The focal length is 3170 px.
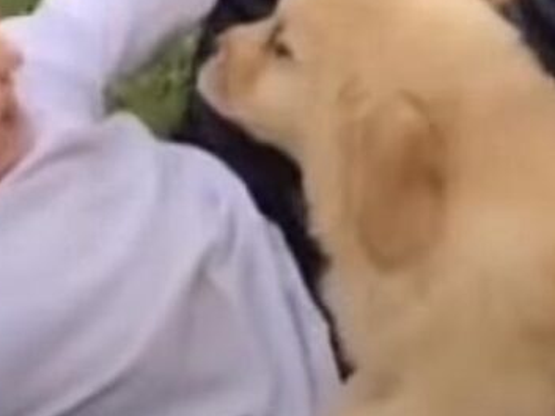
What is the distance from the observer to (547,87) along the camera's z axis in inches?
123

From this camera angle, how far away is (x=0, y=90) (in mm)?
3281

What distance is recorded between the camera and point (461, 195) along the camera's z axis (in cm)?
301

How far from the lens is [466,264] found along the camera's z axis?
9.73 feet

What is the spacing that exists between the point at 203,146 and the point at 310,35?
47 cm

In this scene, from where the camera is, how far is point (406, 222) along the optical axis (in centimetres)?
301

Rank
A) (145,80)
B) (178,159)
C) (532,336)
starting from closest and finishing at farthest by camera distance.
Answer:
1. (532,336)
2. (178,159)
3. (145,80)

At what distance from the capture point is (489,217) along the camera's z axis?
9.77 feet

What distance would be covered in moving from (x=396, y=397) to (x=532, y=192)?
24 centimetres

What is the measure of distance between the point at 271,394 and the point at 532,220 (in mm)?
454

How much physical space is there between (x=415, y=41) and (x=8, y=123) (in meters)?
0.46

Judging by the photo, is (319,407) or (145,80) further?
(145,80)

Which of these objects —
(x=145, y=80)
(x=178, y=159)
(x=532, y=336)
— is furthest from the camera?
(x=145, y=80)

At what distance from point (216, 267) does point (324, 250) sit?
178 millimetres

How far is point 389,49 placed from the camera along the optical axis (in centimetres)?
313

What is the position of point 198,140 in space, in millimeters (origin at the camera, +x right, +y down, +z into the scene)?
(-91, -78, 3674)

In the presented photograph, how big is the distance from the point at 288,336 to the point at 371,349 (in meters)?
0.27

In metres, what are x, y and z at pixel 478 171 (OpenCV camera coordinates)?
(0.19, -0.03, 3.01)

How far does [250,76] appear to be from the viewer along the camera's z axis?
328 cm

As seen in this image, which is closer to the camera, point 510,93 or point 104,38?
point 510,93

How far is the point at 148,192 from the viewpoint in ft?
11.1

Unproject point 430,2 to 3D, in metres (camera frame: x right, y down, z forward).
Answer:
(0.15, -0.21, 3.18)

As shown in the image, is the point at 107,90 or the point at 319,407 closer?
the point at 319,407
